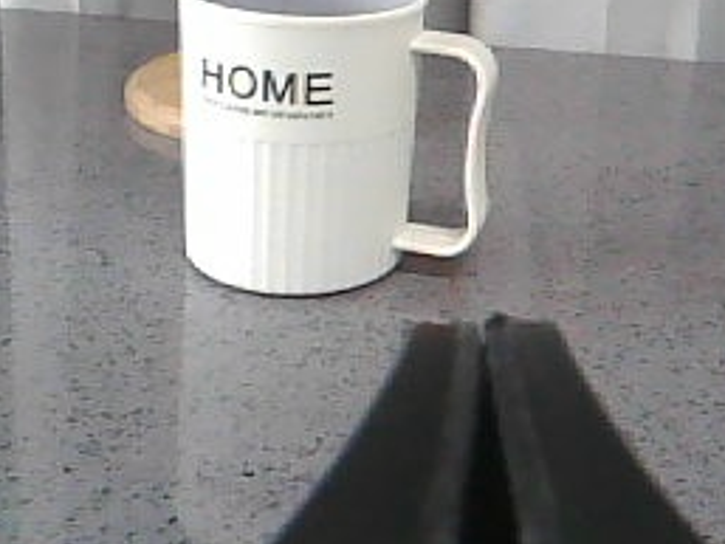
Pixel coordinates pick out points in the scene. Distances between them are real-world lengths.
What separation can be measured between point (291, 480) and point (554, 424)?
0.942ft

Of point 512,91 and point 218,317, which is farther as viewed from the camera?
point 512,91

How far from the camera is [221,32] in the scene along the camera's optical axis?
1.417 feet

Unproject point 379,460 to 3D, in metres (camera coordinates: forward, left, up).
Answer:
(0.092, -0.001, -0.012)

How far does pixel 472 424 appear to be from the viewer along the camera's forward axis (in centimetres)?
9.5

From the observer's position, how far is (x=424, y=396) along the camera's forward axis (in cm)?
10.0

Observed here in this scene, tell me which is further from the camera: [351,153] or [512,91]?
[512,91]

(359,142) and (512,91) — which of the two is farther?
(512,91)

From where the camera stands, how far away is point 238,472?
1.243ft

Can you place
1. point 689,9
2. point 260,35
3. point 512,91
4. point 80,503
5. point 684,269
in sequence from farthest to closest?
point 689,9, point 512,91, point 684,269, point 260,35, point 80,503

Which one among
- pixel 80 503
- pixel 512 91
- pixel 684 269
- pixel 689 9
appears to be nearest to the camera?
pixel 80 503

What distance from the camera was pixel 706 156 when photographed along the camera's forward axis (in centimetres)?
60.6

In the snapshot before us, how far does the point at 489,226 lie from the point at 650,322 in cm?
8.8

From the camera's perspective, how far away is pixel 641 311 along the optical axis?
466 mm

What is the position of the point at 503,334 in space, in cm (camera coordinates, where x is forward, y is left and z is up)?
(11.1, -1.1, -0.5)

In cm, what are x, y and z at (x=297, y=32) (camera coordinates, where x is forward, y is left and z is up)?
(42.5, 2.0, 7.3)

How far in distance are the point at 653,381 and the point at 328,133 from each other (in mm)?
127

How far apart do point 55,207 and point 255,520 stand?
21.2 cm

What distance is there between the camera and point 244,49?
16.94 inches

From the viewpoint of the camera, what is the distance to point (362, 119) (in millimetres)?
443

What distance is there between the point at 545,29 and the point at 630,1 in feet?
0.16

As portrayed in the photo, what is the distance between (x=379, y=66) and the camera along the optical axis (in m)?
0.44

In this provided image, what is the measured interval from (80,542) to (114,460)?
34mm
